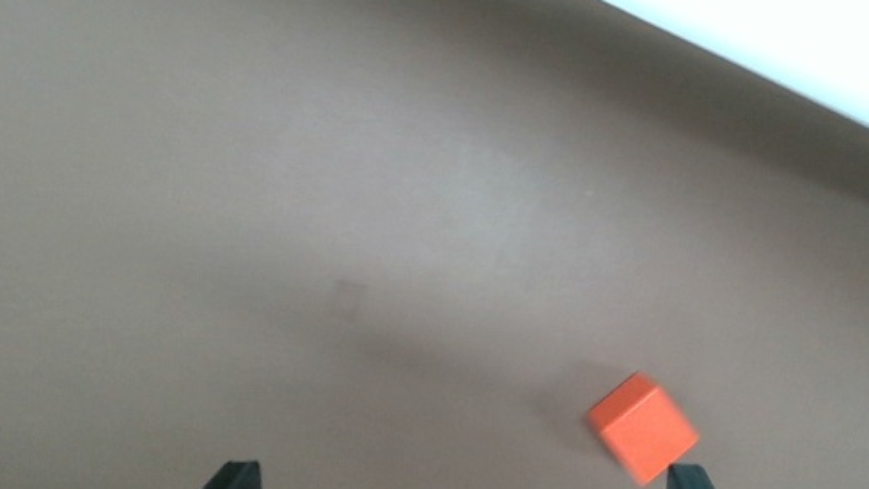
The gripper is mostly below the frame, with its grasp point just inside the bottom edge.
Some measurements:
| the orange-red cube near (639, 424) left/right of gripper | Right |
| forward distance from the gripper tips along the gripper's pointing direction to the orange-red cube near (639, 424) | 298mm |
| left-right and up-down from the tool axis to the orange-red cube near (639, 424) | Right: 99mm, down: 104mm |
